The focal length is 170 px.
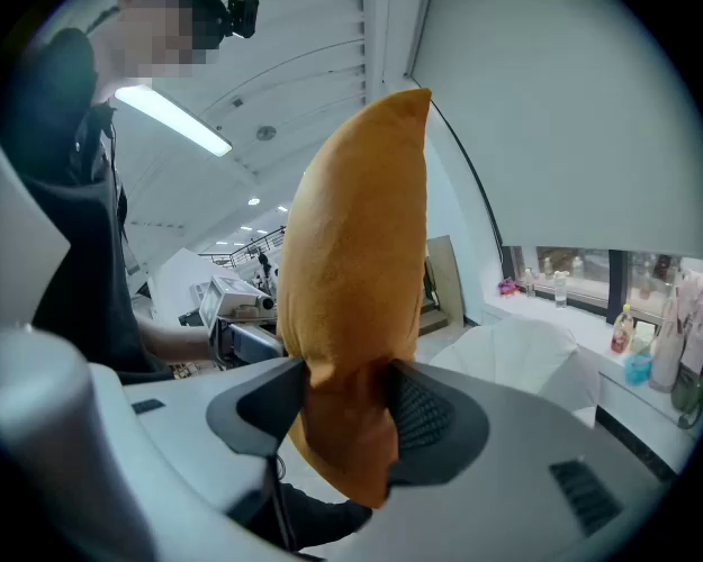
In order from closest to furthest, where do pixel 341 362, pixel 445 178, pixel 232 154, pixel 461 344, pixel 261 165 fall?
pixel 341 362 → pixel 461 344 → pixel 445 178 → pixel 232 154 → pixel 261 165

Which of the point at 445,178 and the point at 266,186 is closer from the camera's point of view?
the point at 445,178

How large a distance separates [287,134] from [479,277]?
2.708m

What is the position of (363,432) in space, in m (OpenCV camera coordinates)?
(0.007, 0.089, 0.080)

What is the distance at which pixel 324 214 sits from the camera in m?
0.082

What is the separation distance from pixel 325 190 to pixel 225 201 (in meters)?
3.388

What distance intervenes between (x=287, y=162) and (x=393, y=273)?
117.28 inches

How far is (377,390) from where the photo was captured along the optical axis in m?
0.082

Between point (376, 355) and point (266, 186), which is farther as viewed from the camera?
point (266, 186)

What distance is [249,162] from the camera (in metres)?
1.901

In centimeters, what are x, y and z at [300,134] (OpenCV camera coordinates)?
(-67.9, -197.9, 179.8)

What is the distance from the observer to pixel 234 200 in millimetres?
2351

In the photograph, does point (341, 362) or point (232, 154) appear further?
point (232, 154)

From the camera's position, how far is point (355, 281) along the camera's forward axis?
3.10 inches

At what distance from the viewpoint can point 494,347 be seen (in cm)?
76.2

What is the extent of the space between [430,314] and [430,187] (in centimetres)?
153.2

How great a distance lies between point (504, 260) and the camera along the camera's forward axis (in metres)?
1.155

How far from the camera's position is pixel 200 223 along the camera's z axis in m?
2.434

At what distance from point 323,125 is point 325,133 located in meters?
0.178

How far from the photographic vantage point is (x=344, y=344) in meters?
0.079

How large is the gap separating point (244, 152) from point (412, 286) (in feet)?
8.945

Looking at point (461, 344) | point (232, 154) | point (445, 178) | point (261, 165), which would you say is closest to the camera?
point (461, 344)

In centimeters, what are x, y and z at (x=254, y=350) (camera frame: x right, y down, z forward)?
(-9.6, 6.9, 14.8)
